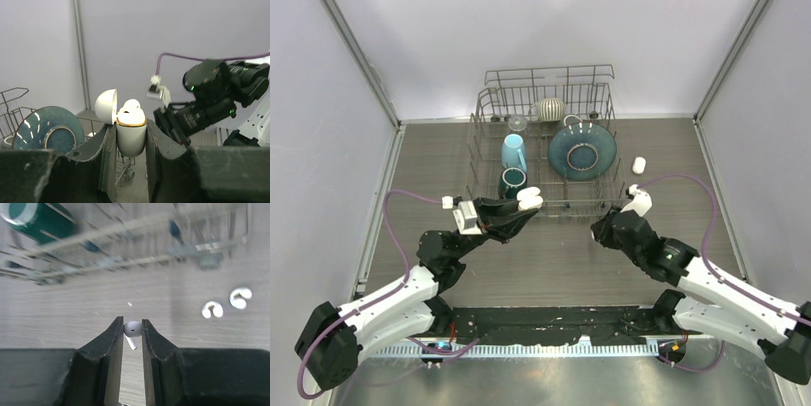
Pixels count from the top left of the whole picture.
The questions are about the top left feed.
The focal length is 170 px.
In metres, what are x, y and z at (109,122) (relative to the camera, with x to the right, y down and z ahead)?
(-0.018, 0.014, 0.118)

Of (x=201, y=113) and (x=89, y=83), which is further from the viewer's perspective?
(x=89, y=83)

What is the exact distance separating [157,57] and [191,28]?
0.18 metres

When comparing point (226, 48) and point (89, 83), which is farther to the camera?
point (89, 83)

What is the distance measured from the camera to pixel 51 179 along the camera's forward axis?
3.4cm

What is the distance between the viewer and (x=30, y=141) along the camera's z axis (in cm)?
37.8

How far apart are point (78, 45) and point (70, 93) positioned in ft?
0.83

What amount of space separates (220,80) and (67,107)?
78.8 centimetres

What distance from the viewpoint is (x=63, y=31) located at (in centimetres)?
78.3

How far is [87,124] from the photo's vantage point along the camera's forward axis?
80.2 cm

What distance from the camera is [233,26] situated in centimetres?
61.3

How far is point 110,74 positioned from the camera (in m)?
0.88

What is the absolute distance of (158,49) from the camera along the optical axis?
2.448 ft

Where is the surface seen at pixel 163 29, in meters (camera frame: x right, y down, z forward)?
(0.119, -0.312, 0.711)

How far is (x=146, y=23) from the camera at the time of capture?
0.73 m

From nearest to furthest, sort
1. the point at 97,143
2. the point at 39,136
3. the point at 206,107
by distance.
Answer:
the point at 97,143
the point at 206,107
the point at 39,136

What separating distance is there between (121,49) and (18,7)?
1.385 feet
